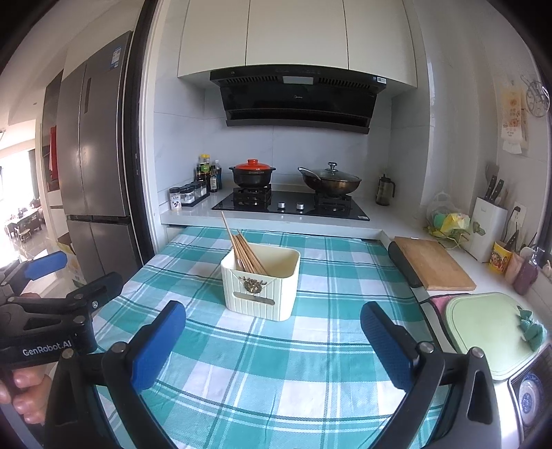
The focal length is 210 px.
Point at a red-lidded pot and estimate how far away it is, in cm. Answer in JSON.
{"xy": [252, 175], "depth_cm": 104.7}
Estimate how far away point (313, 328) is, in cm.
44.1
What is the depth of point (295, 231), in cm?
88.4
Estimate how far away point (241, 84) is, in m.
0.941
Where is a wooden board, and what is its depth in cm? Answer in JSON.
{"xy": [434, 265], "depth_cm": 51.8}
